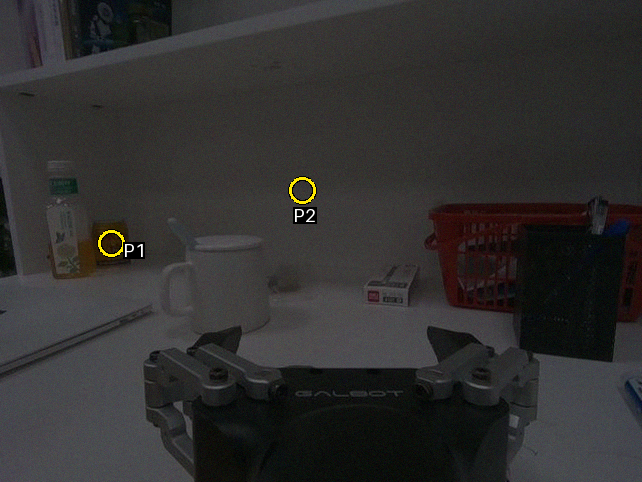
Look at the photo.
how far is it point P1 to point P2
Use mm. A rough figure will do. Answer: 384 mm
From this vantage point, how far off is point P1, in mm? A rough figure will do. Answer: 754 mm, roughly.
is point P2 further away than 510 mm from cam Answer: yes
